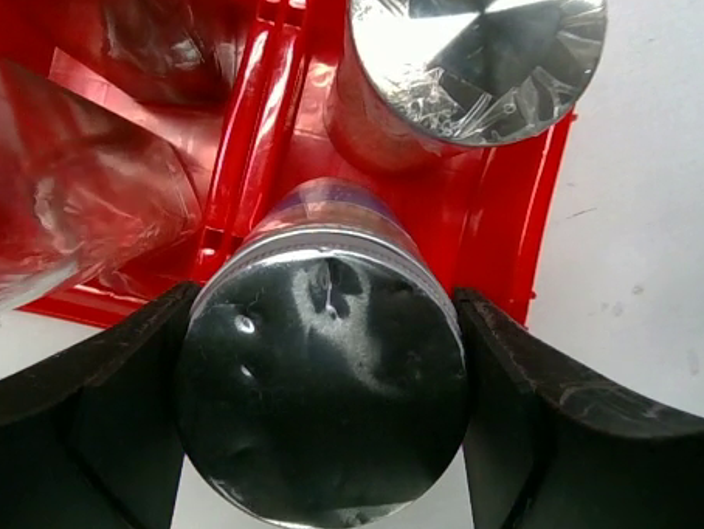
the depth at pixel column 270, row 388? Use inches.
It's roughly 4.2 inches from the lens.
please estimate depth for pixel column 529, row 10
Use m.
0.153 meters or so.
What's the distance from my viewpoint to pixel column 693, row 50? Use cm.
I'd say 32.0 centimeters.
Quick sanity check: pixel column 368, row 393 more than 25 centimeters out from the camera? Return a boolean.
false
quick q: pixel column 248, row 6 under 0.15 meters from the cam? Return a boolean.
false
